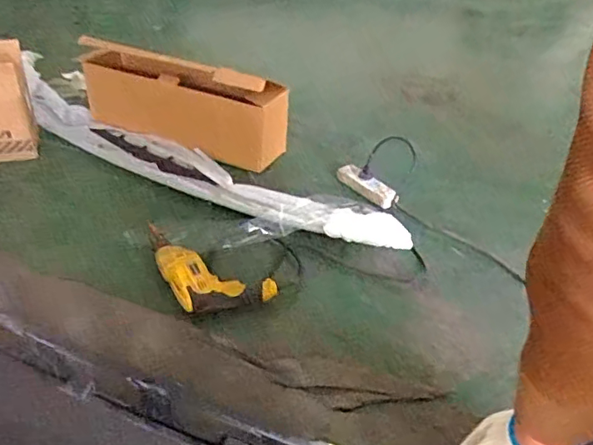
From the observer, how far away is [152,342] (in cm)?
88.9

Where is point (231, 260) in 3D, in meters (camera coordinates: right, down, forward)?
(-0.133, 0.077, 1.087)

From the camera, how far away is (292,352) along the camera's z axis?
35.85 inches

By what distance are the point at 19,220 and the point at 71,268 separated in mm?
228

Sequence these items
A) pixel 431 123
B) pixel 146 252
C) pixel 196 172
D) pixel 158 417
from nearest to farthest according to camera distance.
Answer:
pixel 158 417 < pixel 146 252 < pixel 196 172 < pixel 431 123

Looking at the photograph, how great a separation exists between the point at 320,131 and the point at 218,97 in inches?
12.55

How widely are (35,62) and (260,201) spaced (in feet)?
3.64

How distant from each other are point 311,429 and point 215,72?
2.719 feet

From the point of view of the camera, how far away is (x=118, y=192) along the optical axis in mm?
1247

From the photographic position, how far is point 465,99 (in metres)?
1.84

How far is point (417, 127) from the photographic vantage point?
5.633ft

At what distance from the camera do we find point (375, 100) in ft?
5.65

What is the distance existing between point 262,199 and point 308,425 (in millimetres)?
563

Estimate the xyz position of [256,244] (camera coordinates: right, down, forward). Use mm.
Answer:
(-84, 46, 1109)

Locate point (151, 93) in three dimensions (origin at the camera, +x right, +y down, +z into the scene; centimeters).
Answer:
(-37.3, -33.0, 136.7)

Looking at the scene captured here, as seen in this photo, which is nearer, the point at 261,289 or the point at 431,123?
the point at 261,289

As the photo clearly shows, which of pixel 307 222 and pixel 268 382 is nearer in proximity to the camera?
pixel 268 382

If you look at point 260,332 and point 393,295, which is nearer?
point 260,332

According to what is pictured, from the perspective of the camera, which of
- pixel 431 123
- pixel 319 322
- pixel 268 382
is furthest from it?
pixel 431 123

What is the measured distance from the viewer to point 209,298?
37.80 inches

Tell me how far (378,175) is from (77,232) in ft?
2.30

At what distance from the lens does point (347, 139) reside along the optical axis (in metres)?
1.53

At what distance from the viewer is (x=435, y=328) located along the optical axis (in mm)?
979
